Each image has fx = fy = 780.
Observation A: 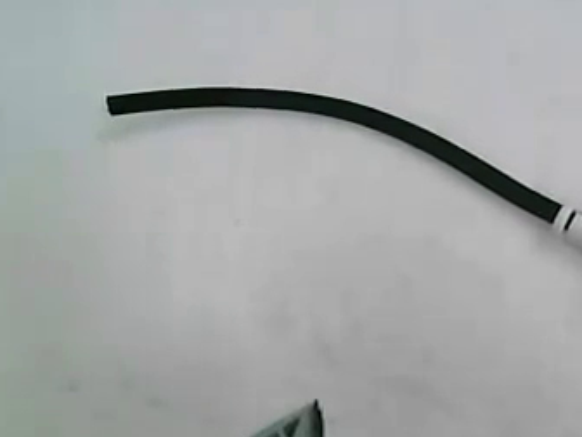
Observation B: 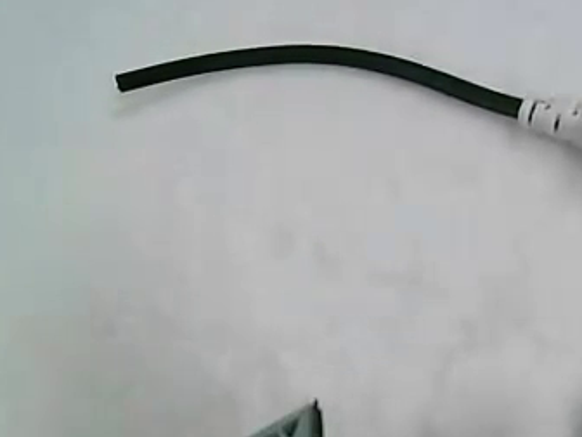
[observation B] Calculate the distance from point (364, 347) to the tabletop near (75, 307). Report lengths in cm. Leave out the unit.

9.2

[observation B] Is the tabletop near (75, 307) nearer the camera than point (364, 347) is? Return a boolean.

False

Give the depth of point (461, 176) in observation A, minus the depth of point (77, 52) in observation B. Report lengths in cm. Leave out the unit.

-8.3

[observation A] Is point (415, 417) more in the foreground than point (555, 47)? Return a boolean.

True

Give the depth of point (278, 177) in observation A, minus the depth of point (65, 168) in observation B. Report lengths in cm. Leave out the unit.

-4.7

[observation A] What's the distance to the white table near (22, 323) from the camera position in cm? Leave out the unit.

21.9

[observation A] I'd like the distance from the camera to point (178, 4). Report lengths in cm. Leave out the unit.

24.7

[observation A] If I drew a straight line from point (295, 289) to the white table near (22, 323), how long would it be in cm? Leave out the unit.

7.7

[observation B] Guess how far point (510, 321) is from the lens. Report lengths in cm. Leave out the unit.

18.1

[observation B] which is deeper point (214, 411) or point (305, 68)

point (305, 68)

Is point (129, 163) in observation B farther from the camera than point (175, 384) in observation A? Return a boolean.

True

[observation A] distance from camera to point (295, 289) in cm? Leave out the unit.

20.0

